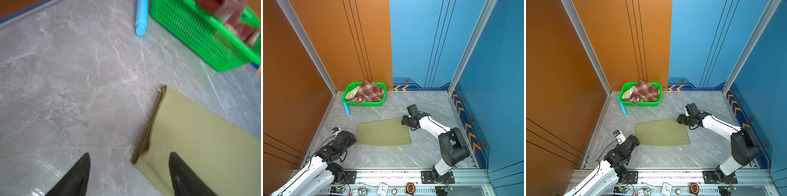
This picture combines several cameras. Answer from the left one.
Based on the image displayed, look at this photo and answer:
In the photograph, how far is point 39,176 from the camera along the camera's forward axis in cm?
14.5

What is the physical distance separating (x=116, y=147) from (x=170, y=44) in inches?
11.84

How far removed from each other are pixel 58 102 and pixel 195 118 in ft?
0.927

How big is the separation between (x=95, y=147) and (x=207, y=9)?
327 mm

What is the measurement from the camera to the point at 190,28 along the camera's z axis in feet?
0.960

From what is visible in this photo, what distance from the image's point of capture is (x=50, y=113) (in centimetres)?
17.1

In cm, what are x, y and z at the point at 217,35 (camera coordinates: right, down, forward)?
(21.4, -14.4, 26.6)

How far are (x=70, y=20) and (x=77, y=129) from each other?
22.4 cm

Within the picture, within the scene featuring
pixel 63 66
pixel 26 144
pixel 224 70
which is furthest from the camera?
pixel 224 70

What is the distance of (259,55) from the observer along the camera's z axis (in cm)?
29.6

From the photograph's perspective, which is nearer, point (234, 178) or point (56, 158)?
point (56, 158)

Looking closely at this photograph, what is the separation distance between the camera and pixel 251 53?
248 millimetres

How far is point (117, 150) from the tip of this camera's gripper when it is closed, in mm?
97

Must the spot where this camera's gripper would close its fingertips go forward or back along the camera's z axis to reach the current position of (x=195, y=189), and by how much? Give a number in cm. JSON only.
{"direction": "back", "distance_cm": 3.4}

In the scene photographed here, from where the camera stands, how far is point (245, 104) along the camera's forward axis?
34.2 centimetres

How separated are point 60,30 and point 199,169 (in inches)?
15.08

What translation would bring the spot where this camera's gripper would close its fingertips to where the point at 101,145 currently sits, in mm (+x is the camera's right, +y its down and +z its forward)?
(-46, 22, 84)

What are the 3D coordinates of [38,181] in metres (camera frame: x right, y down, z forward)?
(-0.118, 0.100, 0.143)

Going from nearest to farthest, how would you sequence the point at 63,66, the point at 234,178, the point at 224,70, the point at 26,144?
the point at 26,144, the point at 63,66, the point at 234,178, the point at 224,70

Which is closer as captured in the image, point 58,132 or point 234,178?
point 58,132

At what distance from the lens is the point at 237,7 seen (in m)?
0.208

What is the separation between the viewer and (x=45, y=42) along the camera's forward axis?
207 millimetres

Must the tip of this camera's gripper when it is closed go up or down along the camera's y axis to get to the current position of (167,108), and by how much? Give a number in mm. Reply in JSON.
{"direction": "up", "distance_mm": 29}

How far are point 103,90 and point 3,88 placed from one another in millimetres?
144

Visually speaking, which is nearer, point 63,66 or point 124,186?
point 124,186

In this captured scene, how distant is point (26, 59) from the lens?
186mm

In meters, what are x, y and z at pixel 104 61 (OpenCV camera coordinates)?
(-0.056, -0.074, 0.233)
